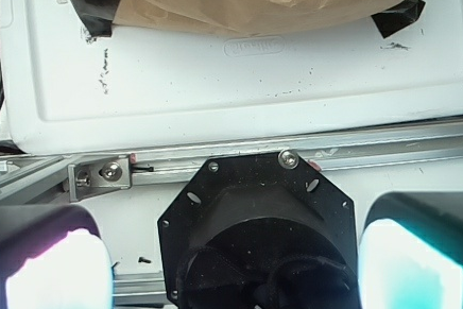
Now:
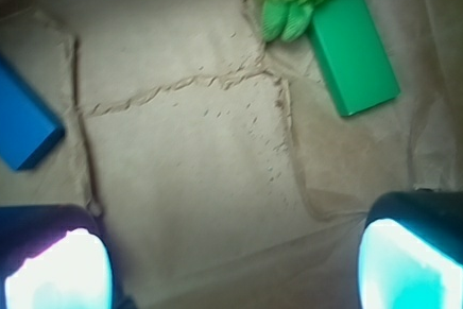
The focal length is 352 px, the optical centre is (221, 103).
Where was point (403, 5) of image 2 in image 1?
out of view
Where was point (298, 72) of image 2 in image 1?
out of view
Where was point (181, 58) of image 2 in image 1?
out of view
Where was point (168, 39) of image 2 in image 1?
out of view
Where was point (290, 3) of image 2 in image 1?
out of view
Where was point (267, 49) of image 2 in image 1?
out of view
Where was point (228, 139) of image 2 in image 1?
out of view
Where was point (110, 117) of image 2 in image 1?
out of view
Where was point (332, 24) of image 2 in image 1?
out of view
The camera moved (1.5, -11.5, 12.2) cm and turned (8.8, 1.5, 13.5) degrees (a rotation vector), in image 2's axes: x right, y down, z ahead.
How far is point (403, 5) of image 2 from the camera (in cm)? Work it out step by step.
In image 1: out of view, so can't triangulate
Estimated depth ≈ 17.0 cm
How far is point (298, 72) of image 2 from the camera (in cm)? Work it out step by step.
In image 1: out of view, so can't triangulate
Estimated depth ≈ 18.5 cm
